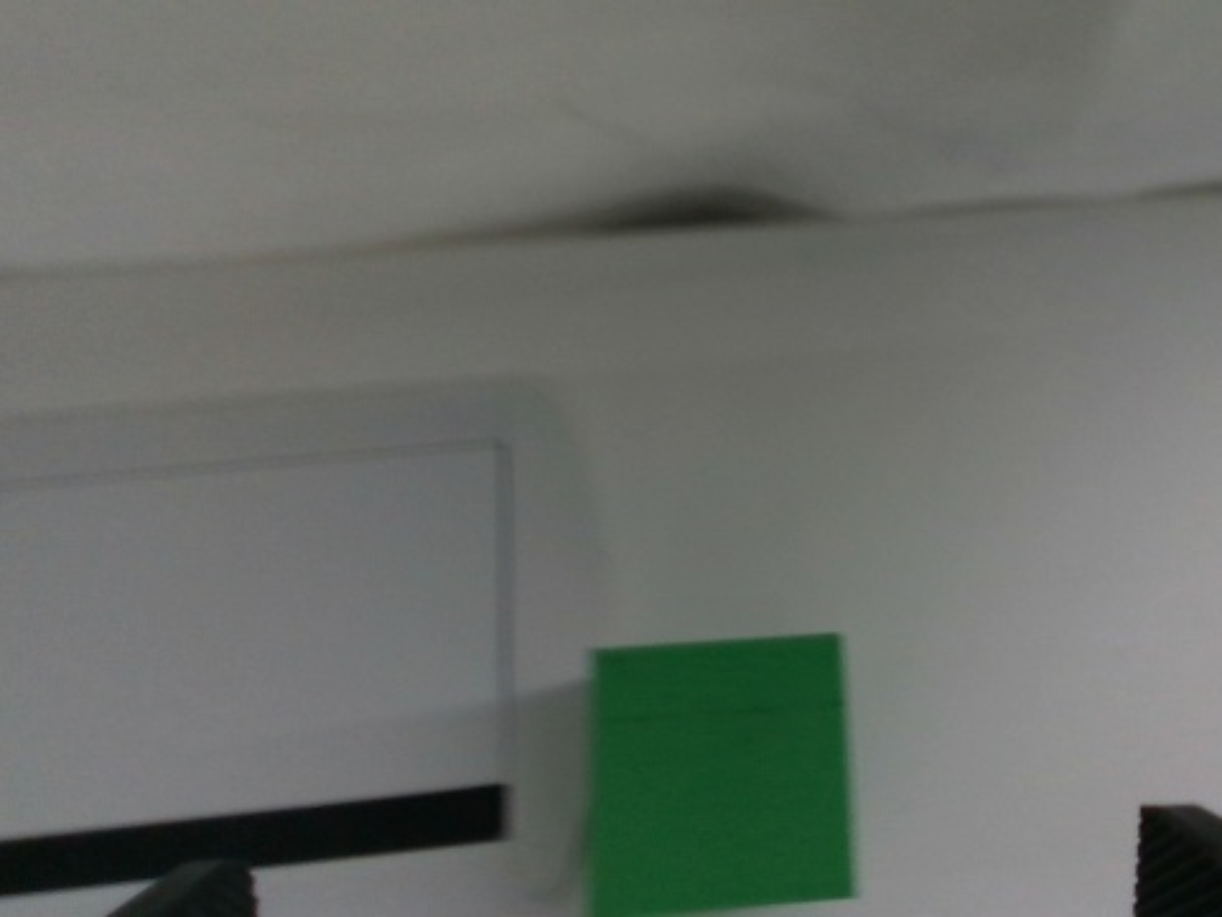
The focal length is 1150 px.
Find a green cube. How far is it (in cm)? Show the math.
Position in the image: (714, 762)
Edges: (593, 781), (845, 769)
Apparent size = √((845 - 593)² + (781 - 769)²) = 252 px
True size ≈ 5.2 cm
Depth = focal length · true size / apparent size = 1150 · 5.2 / 252 = 23.7 cm
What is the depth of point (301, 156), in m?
0.26
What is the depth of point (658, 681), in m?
0.25
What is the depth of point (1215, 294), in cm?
31.0
